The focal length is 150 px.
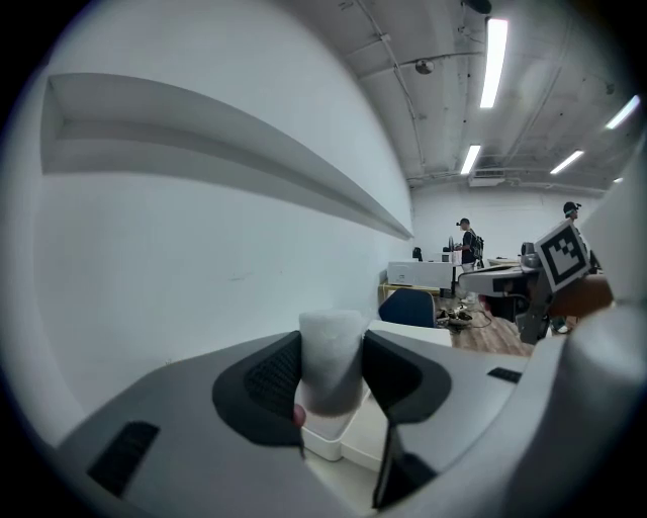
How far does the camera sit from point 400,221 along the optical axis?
1975 millimetres

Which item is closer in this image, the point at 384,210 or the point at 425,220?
the point at 384,210

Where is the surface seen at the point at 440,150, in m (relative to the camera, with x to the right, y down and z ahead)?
(2.424, -2.328, 2.382)

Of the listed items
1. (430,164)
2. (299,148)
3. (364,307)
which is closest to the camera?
(299,148)

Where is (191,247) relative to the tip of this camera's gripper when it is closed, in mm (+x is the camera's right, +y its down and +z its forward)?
(-361, -85, 215)

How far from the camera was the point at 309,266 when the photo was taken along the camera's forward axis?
706 mm

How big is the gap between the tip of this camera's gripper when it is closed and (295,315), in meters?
0.572

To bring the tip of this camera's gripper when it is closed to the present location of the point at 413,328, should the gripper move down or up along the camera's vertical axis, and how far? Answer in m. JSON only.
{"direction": "down", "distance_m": 0.255}

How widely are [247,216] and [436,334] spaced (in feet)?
2.777

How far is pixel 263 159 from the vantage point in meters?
0.486

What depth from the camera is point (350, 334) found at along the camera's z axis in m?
0.085

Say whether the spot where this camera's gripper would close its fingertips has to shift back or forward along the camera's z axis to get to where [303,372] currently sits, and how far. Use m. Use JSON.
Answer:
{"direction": "back", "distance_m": 0.024}

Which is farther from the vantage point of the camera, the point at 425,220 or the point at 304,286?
the point at 425,220

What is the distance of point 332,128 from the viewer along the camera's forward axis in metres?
0.585

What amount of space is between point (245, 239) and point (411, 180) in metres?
4.558

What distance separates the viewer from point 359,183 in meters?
0.798

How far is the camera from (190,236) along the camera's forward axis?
32.2 cm

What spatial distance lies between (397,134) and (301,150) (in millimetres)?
2643

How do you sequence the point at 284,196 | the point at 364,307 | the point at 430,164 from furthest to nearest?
1. the point at 430,164
2. the point at 364,307
3. the point at 284,196

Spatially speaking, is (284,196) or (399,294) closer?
(284,196)

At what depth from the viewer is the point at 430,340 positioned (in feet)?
1.588

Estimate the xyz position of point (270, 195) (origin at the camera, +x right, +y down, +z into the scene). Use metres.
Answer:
(-0.207, -0.237, 0.526)

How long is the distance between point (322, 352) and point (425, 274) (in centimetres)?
155.2

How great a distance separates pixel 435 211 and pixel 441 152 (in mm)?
1761

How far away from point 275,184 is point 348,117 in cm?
71.1

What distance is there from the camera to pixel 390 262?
1.527 metres

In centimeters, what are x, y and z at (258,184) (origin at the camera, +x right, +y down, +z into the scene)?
(-23.9, -26.4, 48.1)
